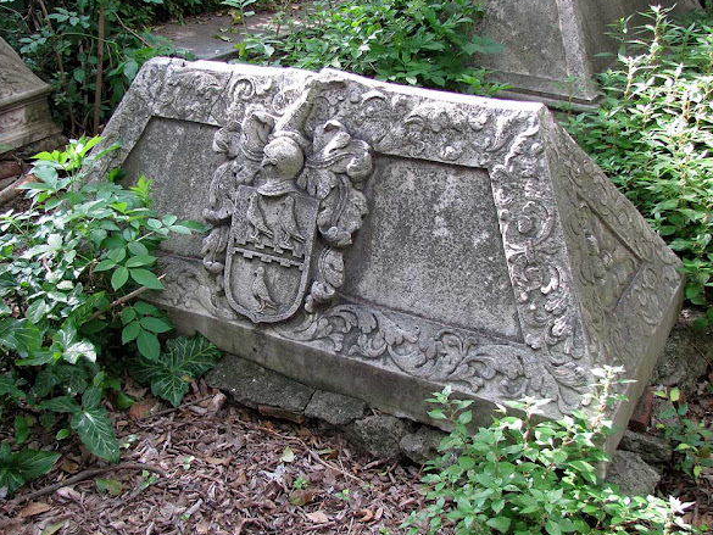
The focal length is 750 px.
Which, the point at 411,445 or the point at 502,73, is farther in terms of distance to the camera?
the point at 502,73

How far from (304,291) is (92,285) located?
0.96 meters

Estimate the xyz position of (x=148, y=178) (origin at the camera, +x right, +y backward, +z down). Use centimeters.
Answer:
(-99, -353, -42)

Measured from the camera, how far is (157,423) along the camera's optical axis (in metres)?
3.17

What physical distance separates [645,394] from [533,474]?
107cm

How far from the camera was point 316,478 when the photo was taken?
2938 millimetres

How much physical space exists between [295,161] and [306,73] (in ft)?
1.35

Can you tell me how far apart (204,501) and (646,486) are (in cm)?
165

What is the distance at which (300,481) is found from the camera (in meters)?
2.90

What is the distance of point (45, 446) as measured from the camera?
3035 millimetres

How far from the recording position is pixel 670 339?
358cm

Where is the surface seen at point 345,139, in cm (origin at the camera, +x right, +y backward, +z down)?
(-4, -295, -50)

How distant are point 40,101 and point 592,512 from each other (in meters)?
4.40

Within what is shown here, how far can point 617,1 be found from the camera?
202 inches

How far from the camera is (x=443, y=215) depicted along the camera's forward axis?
2.90 meters

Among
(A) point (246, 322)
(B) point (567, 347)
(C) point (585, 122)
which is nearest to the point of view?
(B) point (567, 347)

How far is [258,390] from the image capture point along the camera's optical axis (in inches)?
127

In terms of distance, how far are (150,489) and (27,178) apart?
8.82 ft

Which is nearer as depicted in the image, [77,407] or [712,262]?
[77,407]

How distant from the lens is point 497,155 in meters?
2.77

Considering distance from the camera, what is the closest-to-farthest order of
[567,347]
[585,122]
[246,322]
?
[567,347] < [246,322] < [585,122]

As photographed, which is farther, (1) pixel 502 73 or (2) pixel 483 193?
(1) pixel 502 73

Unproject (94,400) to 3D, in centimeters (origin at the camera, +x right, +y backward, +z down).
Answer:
(-105, -296, 53)
